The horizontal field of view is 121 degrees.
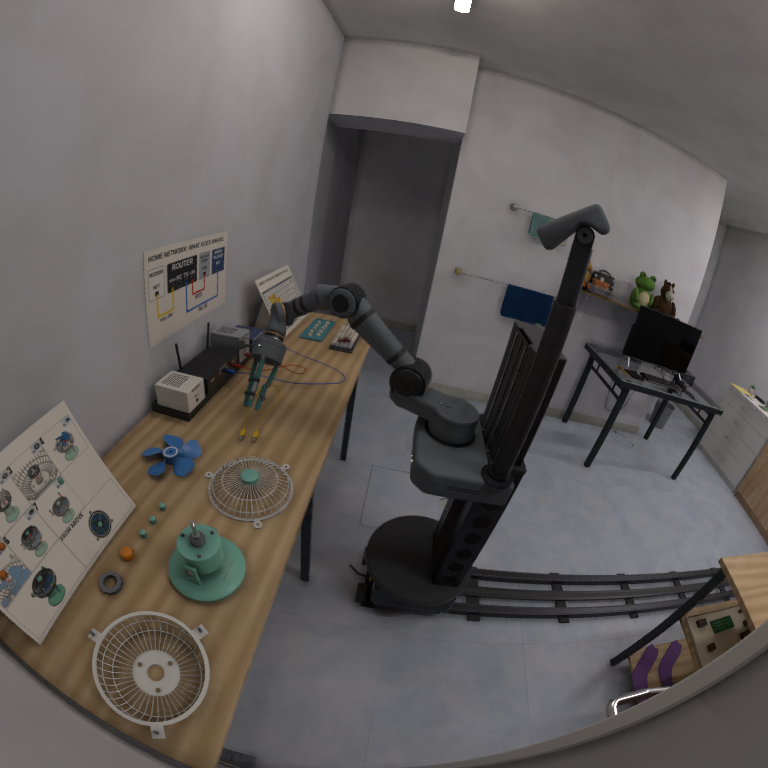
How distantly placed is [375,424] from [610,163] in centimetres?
263.4

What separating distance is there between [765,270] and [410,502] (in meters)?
4.63

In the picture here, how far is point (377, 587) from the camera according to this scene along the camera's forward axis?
1.22 metres

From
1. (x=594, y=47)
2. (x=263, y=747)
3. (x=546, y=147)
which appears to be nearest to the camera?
(x=263, y=747)

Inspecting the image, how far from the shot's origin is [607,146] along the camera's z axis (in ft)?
6.33

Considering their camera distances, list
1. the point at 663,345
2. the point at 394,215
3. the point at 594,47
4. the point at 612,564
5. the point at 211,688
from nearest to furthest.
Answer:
the point at 211,688 → the point at 594,47 → the point at 612,564 → the point at 663,345 → the point at 394,215

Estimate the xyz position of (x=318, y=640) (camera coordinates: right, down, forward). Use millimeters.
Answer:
(-253, 990, 1151)

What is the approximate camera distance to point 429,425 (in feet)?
3.33

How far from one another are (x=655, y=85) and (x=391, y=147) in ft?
8.97

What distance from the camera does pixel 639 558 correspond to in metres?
1.66

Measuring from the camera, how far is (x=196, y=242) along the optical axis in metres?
1.07

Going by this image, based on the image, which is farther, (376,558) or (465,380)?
(465,380)

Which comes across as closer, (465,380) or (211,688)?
(211,688)

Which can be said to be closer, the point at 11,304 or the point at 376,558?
the point at 11,304

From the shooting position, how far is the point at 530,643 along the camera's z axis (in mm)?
1214

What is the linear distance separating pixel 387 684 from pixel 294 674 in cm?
34.4

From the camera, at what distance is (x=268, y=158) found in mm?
1386

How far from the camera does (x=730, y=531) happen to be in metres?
1.84

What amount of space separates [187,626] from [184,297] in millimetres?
1003

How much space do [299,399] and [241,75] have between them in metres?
1.24

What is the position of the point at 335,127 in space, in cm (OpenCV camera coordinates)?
(-37.6, -198.8, 232.5)

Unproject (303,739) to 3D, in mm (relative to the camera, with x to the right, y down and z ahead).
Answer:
(-270, 1191, 784)

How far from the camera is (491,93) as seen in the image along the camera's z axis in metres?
1.90
